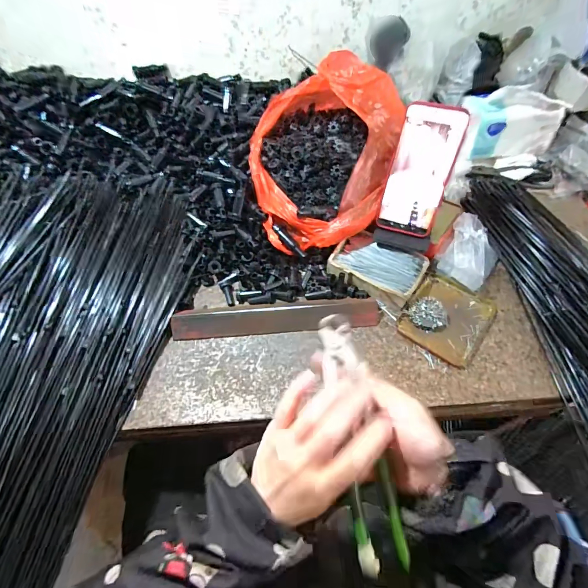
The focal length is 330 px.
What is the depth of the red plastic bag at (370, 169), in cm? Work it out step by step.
Opposite edges: (329, 52), (329, 246)
True size across the view ≈ 29.3 cm
Size in pixels = 246 − 52 = 194 px
Distance = focal length × true size / size in pixels = 330 × 29.3 / 194 = 49.8 cm
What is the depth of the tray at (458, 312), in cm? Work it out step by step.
Opposite edges: (408, 301), (482, 341)
True size across the view ≈ 11.9 cm
Size in pixels = √((482 − 408)² + (341 − 301)²) = 84 px
Distance = focal length × true size / size in pixels = 330 × 11.9 / 84 = 46.8 cm
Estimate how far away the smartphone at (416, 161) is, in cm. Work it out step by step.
Opposite edges: (440, 104), (405, 234)
True size across the view ≈ 18.3 cm
Size in pixels = √((440 − 405)² + (234 − 104)²) = 135 px
Distance = focal length × true size / size in pixels = 330 × 18.3 / 135 = 44.7 cm
